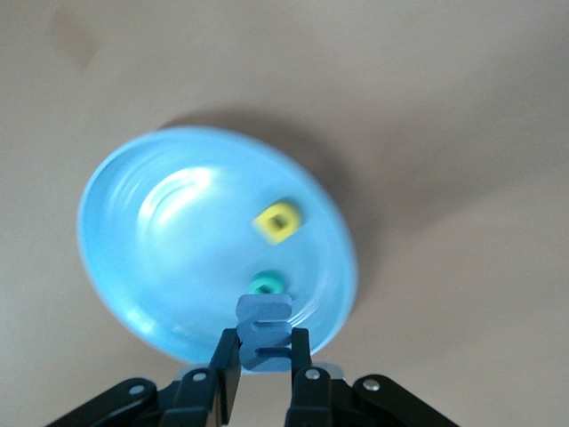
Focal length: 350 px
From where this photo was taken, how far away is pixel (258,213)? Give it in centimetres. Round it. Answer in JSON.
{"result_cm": 23}
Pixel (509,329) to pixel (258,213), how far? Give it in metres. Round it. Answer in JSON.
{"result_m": 0.20}
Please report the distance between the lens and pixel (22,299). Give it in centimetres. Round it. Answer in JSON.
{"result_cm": 32}
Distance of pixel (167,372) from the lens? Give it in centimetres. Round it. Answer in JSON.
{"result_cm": 33}
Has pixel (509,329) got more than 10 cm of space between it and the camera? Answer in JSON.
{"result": true}
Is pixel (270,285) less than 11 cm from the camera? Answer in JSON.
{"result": false}
